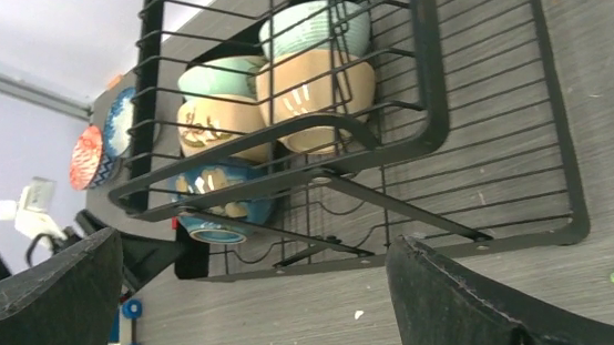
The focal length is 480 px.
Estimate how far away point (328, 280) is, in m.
0.485
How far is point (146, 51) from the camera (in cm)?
32.0
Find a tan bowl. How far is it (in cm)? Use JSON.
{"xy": [297, 70], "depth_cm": 43.1}
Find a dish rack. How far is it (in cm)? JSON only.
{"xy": [453, 172], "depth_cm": 41.4}
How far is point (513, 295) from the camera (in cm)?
9.5
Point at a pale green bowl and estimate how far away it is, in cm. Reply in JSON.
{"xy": [297, 39], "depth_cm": 44.2}
